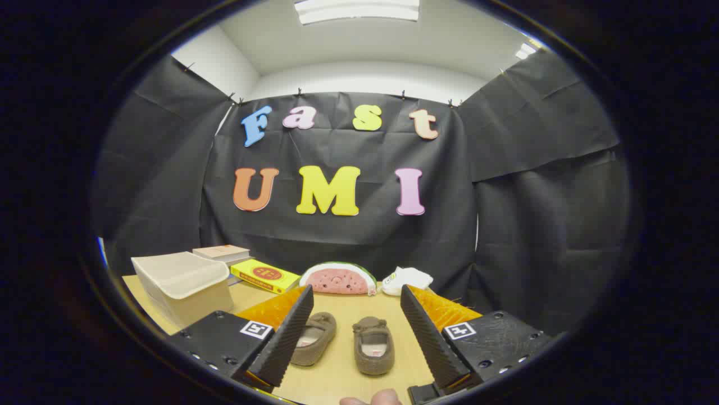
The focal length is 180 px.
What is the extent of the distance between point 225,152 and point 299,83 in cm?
96.0

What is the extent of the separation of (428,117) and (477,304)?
1.345m

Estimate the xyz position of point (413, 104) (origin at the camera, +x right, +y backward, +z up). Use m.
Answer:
(0.342, -1.060, 0.813)

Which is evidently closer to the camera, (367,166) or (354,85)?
(367,166)

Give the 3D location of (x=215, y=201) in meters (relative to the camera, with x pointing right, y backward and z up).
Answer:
(-1.037, -0.938, 0.028)

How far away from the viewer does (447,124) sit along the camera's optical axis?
3.259 feet

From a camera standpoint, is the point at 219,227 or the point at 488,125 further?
the point at 219,227

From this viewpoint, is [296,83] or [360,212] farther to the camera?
[296,83]

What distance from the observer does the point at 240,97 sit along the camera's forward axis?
1.089m

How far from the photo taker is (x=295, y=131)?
3.460ft

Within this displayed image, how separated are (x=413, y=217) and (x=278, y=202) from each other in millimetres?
792

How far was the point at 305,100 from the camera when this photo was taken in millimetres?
1098

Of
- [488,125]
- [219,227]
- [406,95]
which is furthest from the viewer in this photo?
[406,95]

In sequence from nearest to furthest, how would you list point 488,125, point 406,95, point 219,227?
point 488,125 → point 219,227 → point 406,95

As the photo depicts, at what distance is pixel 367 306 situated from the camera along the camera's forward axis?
20.45 inches

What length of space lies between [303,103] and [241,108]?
2.142 feet

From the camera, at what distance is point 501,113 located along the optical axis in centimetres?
61.3

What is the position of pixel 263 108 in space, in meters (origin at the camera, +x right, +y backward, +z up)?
(-0.832, -1.092, 0.908)

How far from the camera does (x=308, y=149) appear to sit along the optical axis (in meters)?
1.035

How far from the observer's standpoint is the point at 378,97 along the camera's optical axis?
1.076 meters

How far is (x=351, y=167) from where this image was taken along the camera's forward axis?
1.026 m

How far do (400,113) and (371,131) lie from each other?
0.269 m

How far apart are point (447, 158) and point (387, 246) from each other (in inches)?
27.58
